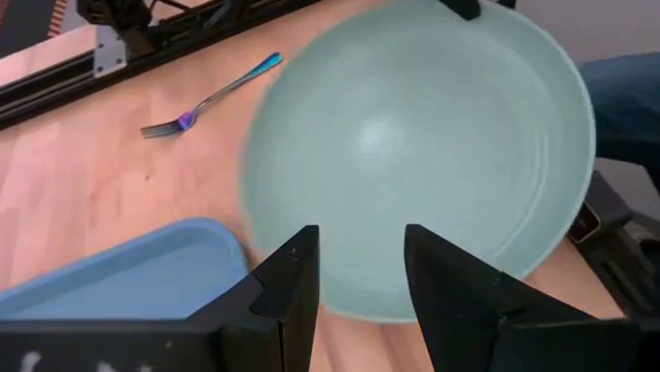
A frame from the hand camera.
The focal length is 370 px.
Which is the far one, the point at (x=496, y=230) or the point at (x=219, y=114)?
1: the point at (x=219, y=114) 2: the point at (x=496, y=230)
1
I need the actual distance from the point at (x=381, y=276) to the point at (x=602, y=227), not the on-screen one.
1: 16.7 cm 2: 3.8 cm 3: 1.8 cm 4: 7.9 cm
1
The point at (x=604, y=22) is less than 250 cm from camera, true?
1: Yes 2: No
1
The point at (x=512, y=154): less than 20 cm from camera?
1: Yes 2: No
2
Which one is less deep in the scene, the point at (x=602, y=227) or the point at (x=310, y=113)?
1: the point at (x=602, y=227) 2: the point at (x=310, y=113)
1
